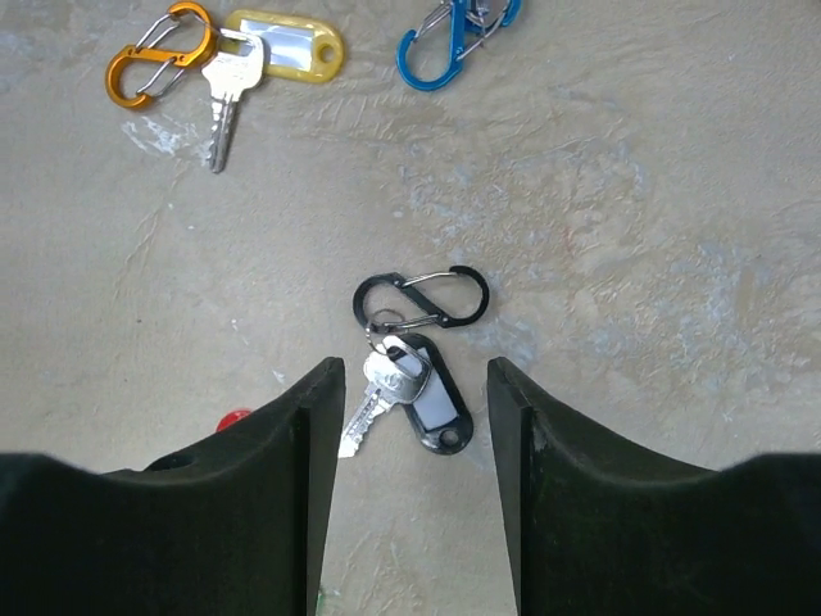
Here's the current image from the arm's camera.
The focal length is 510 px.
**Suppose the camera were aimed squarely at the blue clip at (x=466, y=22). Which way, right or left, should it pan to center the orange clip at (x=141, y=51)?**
left

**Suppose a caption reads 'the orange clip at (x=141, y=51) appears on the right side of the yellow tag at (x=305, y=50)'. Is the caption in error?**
yes

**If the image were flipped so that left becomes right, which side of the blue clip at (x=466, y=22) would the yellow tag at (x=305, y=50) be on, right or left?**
right

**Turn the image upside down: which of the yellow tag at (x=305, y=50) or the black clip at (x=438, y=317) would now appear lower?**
the yellow tag

